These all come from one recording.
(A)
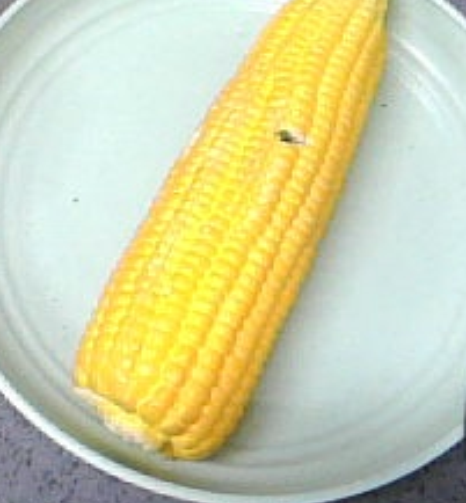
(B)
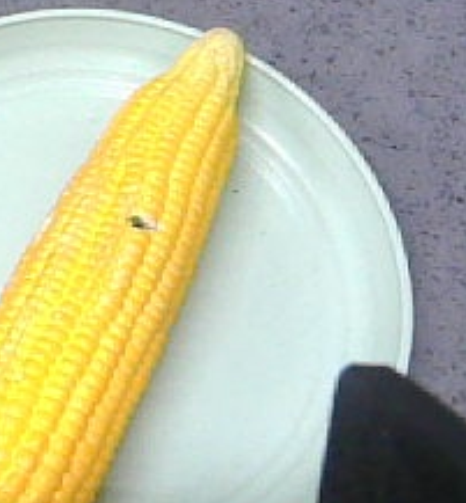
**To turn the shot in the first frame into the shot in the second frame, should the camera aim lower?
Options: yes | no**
no

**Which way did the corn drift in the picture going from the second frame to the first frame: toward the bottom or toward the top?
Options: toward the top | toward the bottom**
toward the top

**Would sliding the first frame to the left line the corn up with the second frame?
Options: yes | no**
yes

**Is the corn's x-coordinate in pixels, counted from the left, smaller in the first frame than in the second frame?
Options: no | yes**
no

